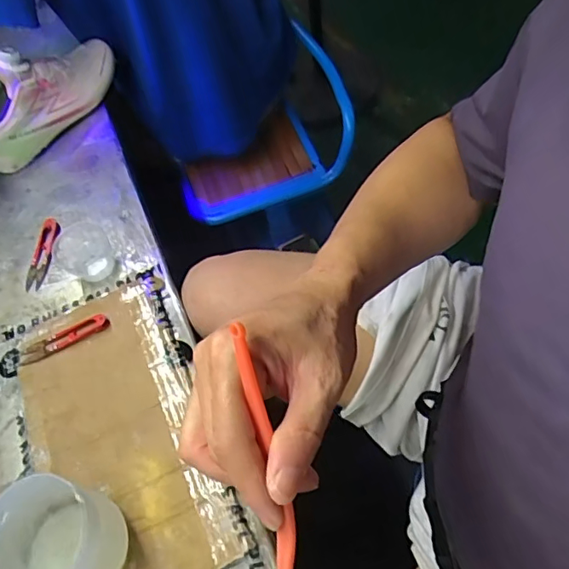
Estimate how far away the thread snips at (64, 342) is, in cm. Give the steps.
Edge pixels: (19, 360), (108, 318)
True size ~ 10.8 cm
Size in the image = sqrt((108 - 19)**2 + (360 - 318)**2) = 98 px
Focal length ~ 520 px
Depth = focal length * true size / size in the image = 520 * 10.8 / 98 = 57.3 cm
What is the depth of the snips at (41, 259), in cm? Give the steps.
Edge pixels: (52, 218), (29, 290)
True size ~ 9.6 cm
Size in the image = sqrt((52 - 29)**2 + (290 - 218)**2) = 76 px
Depth = focal length * true size / size in the image = 520 * 9.6 / 76 = 65.7 cm
